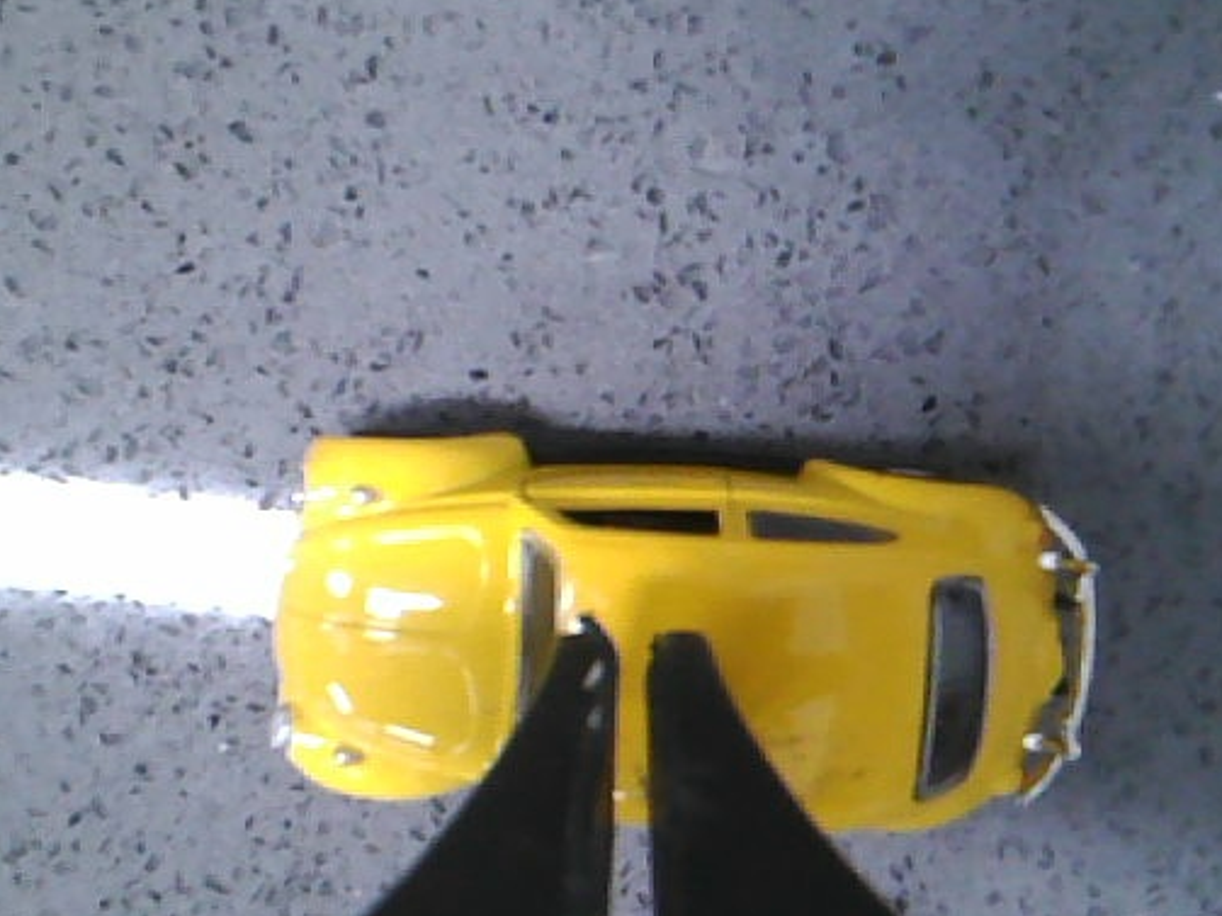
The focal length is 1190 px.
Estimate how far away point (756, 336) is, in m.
0.175
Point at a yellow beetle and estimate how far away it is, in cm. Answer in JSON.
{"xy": [897, 618], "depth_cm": 14.3}
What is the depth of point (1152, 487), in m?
0.175
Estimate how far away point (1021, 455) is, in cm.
17.5
